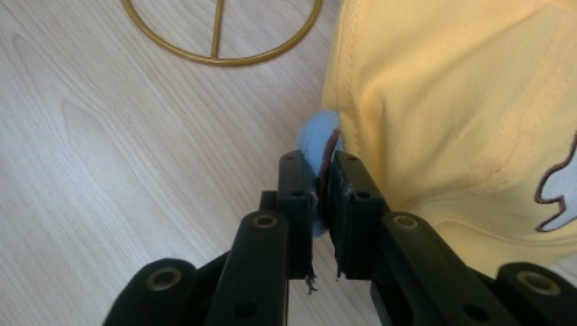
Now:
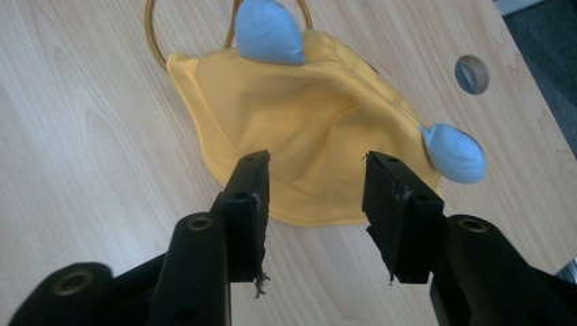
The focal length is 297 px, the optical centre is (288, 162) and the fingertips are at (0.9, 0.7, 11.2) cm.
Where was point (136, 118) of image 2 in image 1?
[124, 101]
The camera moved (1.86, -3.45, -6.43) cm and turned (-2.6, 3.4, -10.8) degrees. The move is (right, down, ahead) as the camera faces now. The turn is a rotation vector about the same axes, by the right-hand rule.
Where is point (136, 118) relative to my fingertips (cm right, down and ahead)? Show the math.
Same point in image 1: (124, 101)
Lens distortion: small
With the camera's turn undone = (124, 101) rotated by (2.6, -3.4, 10.8) degrees = (115, 52)
Shift in y = 52 − 118 = -66 px
Pixels from centre = 52 − 162 = -110 px
Depth = (focal length × move down − pixels from centre × move ahead) ÷ shift = (297 × (-3.45) − (-110) × (-6.43)) ÷ (-66) = (-1024.65 − 707.3) ÷ (-66) = -1731.95 ÷ (-66) = 26.2 cm
Right of the camera = (x − centre x) × depth ÷ focal length = (136 − 288) × 26.2 ÷ 297 = -13.4 cm
Down from the camera = (y − centre y) × depth ÷ focal length = (118 − 162) × 26.2 ÷ 297 = -3.9 cm
From the fingertips = (right, down, depth) − fingertips = (-13.4, -3.9, 26.2) − (0.9, 0.7, 11.2) = (-14.3, -4.6, 15.0) cm
Between the fingers? no
